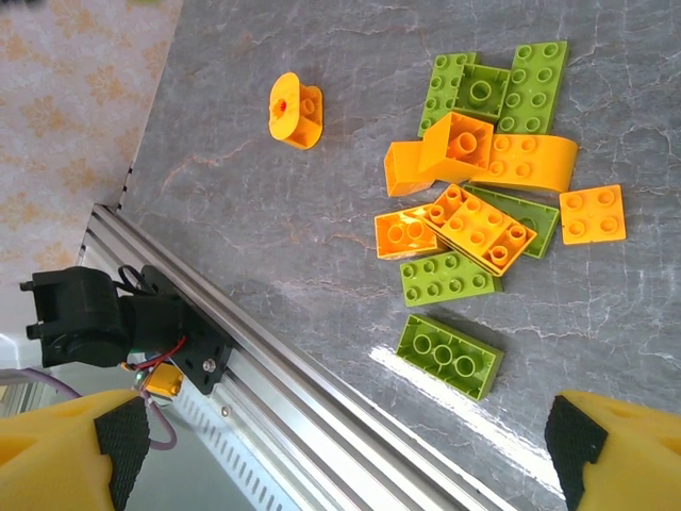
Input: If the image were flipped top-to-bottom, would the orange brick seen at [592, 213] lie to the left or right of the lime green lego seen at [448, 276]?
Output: Right.
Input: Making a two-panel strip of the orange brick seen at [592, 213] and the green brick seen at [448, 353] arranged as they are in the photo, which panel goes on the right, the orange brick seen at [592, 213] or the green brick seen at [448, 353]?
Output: The orange brick.
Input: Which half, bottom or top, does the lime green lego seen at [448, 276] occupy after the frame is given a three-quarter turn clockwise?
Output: Top.
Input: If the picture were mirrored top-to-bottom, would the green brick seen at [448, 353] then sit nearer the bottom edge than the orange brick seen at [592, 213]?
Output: No.
